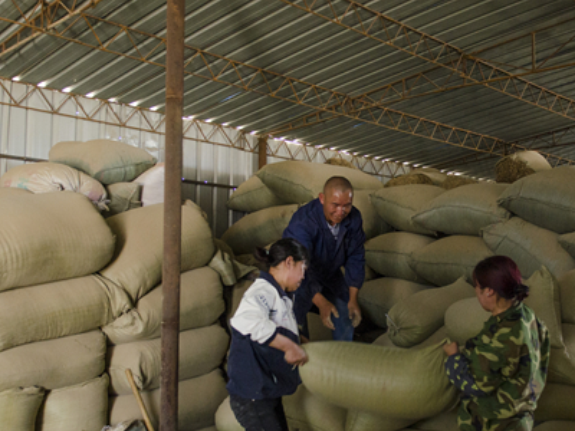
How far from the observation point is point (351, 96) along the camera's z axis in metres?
10.3

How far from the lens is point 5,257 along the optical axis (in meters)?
2.76

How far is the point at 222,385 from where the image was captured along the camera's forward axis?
136 inches

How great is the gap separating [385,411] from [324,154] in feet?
38.1

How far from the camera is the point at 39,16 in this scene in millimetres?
6977

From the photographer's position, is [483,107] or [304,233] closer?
[304,233]

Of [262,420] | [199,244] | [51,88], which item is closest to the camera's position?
[262,420]

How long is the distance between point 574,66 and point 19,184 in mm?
8718

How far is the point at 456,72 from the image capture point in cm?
966

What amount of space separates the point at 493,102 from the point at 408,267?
8.64 meters

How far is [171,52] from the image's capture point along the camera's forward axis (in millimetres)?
2879

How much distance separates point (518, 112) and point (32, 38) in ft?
30.1

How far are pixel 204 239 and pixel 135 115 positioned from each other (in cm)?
697

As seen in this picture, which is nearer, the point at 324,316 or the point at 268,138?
the point at 324,316

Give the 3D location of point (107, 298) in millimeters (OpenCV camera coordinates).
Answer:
(-954, 443, 3106)

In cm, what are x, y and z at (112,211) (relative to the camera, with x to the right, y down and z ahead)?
(-135, -2, 459)

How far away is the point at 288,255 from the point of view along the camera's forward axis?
7.54 feet

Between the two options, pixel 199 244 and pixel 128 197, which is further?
pixel 128 197

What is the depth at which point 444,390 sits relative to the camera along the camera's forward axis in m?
2.28

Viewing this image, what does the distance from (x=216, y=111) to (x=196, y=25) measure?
3297mm

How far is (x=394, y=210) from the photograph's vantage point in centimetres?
400

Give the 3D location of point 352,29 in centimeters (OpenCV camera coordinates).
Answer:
(80, -223, 708)

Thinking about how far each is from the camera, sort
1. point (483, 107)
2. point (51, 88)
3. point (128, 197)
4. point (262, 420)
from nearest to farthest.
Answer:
point (262, 420)
point (128, 197)
point (51, 88)
point (483, 107)
